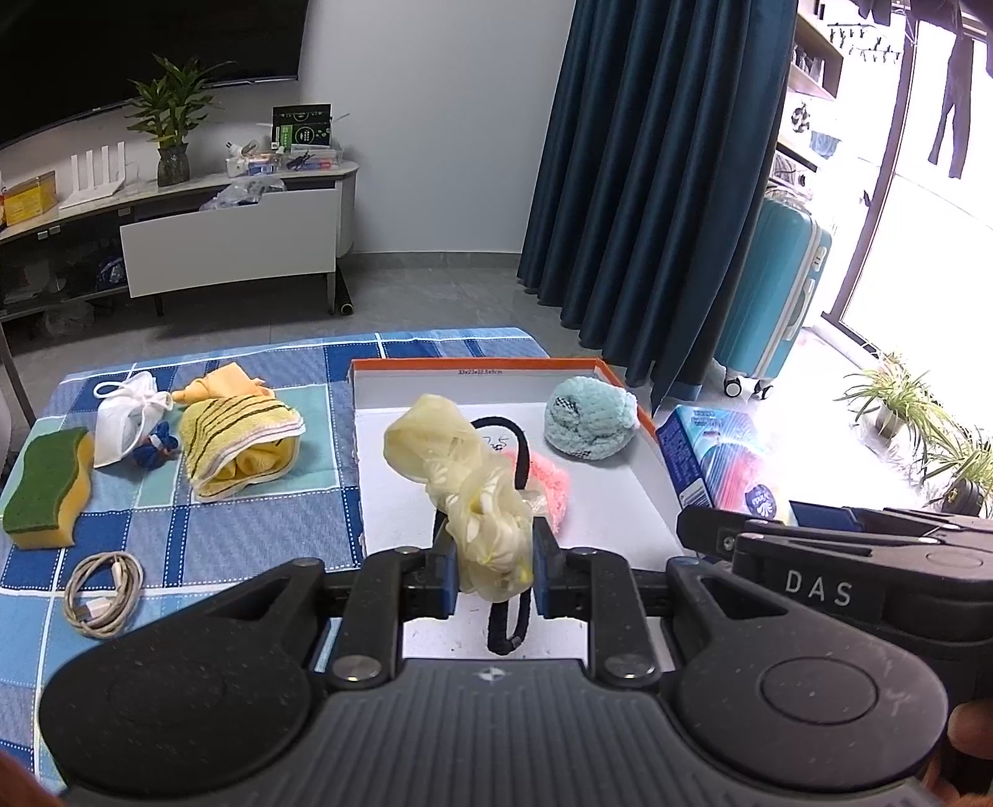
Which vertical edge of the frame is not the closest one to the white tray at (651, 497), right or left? left
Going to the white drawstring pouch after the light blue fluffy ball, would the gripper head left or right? left
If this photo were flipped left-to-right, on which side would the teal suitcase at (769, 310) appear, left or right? left
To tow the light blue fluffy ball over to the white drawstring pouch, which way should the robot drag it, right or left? left
